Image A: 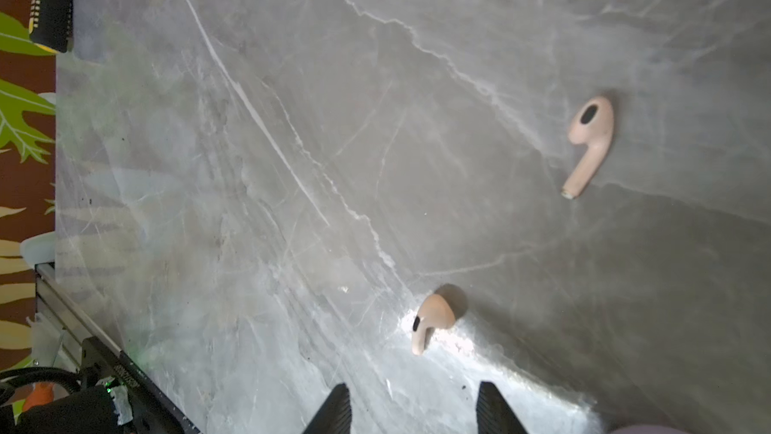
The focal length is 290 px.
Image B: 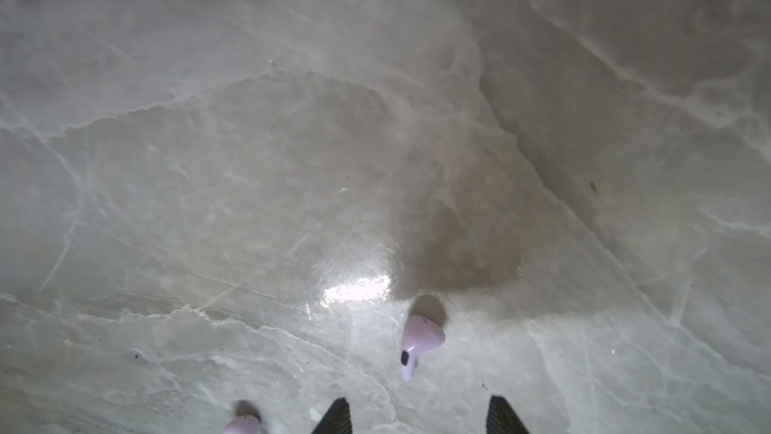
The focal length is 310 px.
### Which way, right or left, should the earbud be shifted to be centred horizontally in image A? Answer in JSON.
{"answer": "left"}

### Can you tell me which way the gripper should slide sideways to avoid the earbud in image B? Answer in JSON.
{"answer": "right"}

